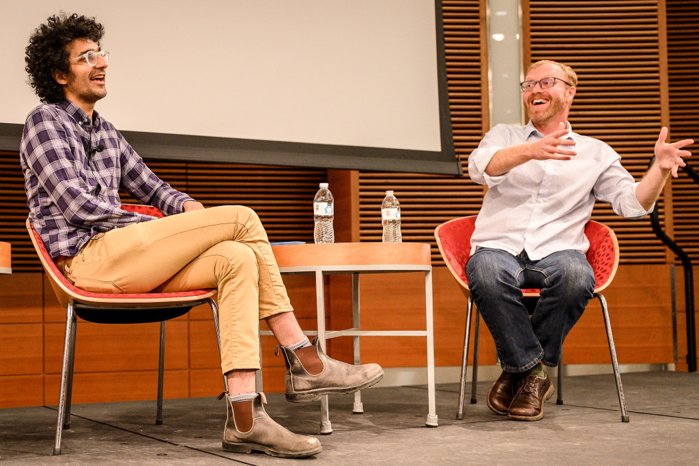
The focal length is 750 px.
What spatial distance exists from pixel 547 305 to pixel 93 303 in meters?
1.61

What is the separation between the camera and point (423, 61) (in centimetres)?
393

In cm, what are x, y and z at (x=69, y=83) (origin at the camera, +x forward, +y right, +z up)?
(259, -97, 52)

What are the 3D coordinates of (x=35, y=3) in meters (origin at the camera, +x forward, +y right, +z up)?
(3.17, -1.33, 0.97)

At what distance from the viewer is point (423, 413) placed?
9.91 feet

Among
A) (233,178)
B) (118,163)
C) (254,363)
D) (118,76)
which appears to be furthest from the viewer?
(233,178)

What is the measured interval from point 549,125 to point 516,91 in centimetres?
127

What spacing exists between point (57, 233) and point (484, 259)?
59.5 inches

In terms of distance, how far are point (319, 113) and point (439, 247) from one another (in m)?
1.11

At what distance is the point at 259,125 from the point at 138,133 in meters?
0.56

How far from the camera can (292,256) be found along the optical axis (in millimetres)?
2654

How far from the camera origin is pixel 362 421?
2.81 metres

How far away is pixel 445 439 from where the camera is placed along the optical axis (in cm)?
236

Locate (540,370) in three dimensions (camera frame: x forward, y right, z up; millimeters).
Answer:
(2818, 719, -517)

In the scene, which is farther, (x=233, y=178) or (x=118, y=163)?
(x=233, y=178)

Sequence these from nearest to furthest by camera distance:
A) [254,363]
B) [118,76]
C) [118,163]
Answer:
[254,363] < [118,163] < [118,76]

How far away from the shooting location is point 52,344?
3.72m

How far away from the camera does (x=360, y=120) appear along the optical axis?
3.78 meters

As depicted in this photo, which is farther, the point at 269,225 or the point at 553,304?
the point at 269,225

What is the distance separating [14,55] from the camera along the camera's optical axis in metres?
3.13

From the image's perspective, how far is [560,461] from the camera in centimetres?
198

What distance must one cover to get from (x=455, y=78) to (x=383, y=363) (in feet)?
5.60

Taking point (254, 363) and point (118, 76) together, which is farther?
point (118, 76)
